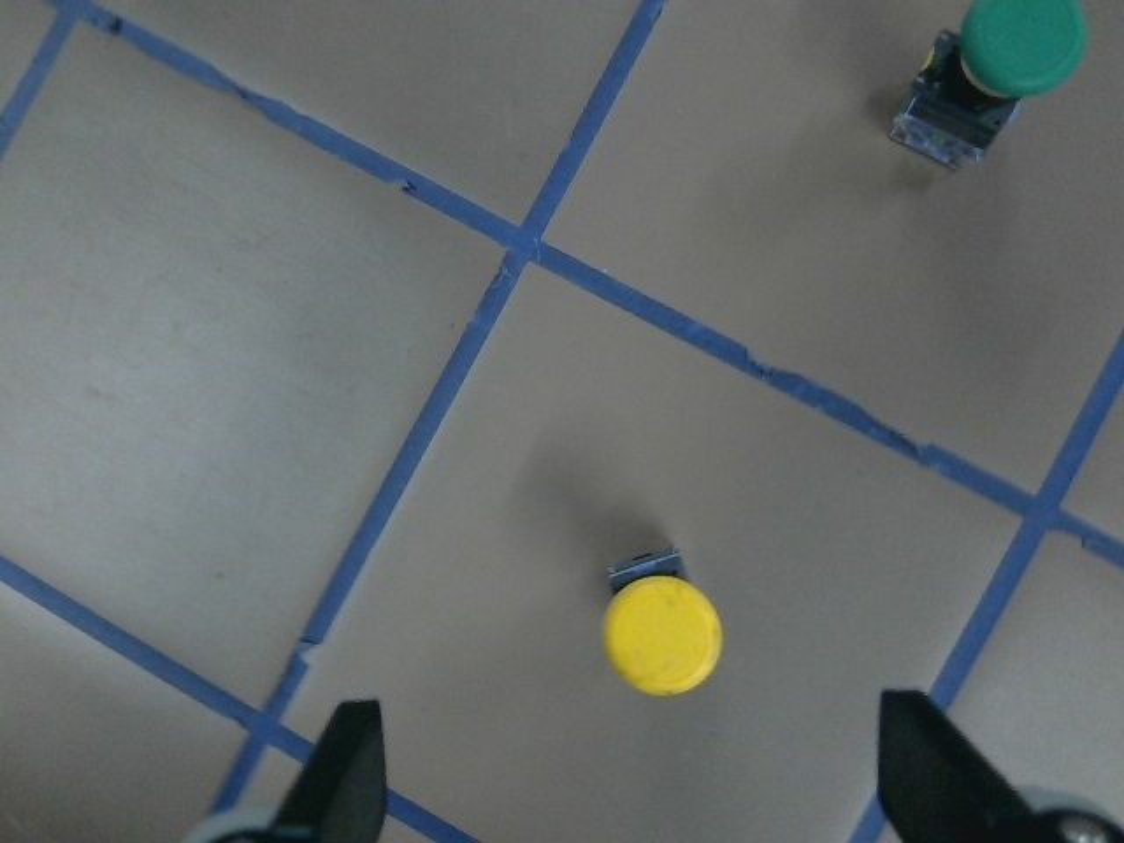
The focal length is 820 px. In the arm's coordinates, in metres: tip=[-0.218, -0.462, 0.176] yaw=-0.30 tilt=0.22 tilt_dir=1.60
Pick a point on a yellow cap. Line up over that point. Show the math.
Yellow cap: pixel (661, 622)
Going straight down, the gripper lands at: (628, 629)
Gap right in the image ~ 0.011 m
Gap up in the image ~ 0.002 m
Image right, in the arm's axes = (cos(yaw), sin(yaw)) = (cos(-0.30), sin(-0.30)) = (0.955, -0.296)
Image up, in the arm's axes = (-sin(yaw), cos(yaw)) = (0.296, 0.955)
Move = gap right * image right + gap up * image up = 0.011 * (0.955, -0.296) + 0.002 * (0.296, 0.955) = (0.011, -0.001) m
New position = tip + move = (-0.218, -0.462) + (0.011, -0.001) = (-0.207, -0.463) m
Distance to move = sqrt(0.011**2 + (-0.001)**2) = 0.011 m
Lined up before moving (within 0.02 m)? 0.011 < 0.02, so yes
